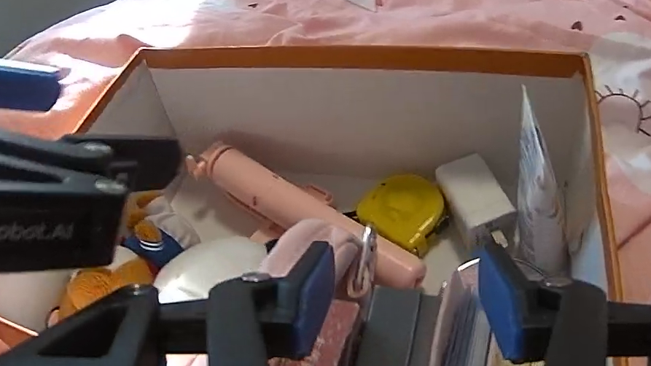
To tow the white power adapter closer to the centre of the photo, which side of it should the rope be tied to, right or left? Left
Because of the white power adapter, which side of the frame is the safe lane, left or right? Left
